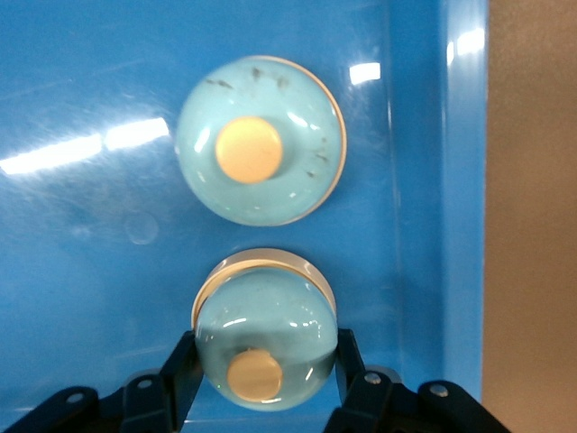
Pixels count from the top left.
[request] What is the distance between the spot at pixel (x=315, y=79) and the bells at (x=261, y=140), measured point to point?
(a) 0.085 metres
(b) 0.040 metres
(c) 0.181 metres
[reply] b
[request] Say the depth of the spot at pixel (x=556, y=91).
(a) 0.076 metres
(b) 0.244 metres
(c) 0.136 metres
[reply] c
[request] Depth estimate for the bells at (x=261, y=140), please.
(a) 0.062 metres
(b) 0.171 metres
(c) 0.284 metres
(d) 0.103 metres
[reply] d
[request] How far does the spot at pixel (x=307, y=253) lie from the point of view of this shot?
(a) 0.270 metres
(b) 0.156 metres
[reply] b
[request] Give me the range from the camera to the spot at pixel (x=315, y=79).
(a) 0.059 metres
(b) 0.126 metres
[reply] b
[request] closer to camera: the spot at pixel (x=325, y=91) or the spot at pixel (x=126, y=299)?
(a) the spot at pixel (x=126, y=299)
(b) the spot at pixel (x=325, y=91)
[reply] b
